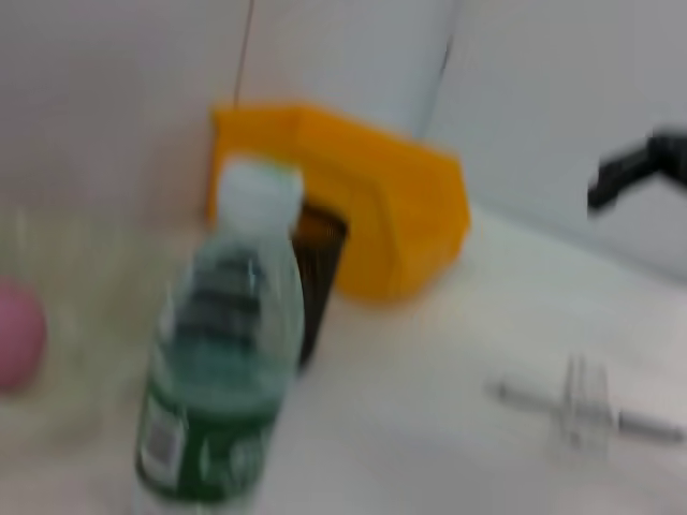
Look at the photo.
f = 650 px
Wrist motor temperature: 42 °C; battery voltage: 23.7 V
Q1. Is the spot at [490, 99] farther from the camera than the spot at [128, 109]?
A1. yes

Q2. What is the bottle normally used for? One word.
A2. Drinking

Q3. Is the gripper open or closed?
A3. I can't tell whether the gripper is open or closed from this blurry view.

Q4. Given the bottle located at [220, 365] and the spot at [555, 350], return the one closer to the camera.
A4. the bottle located at [220, 365]

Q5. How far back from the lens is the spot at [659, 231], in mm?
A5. ~796 millimeters

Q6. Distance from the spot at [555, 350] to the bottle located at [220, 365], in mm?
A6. ~387 millimeters

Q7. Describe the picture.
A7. A blurry view of a pale surface shows a clear bottle with a white cap and green label, a dark cup-like object, an orange object, a pink rounded object and a thin pen-like item.

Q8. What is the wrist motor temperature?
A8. The wrist motor temperature is 42 °C.

